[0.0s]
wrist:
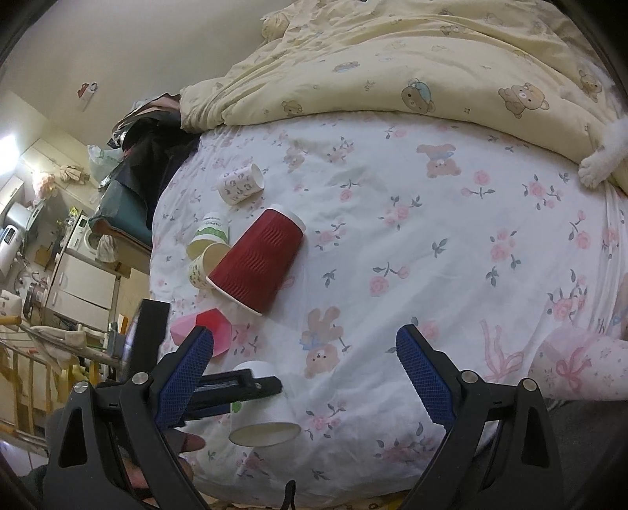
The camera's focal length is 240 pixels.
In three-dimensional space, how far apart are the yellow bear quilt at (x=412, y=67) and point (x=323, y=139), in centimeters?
20.7
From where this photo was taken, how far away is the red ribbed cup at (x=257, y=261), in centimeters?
27.9
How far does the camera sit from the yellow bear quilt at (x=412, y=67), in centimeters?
24.7
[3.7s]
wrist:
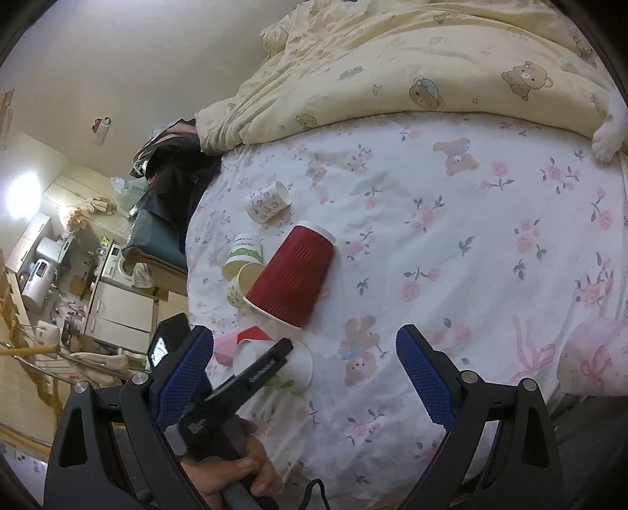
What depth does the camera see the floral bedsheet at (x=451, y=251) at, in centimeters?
21.7
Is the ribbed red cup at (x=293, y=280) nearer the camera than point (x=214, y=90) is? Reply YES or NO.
YES
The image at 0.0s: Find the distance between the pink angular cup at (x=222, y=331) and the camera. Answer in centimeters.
32.4
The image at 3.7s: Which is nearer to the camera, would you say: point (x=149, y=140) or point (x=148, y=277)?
point (x=148, y=277)
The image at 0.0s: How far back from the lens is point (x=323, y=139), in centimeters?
39.1
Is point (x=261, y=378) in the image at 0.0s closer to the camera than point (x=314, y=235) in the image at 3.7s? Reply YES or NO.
YES
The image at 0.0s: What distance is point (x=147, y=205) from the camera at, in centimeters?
65.6
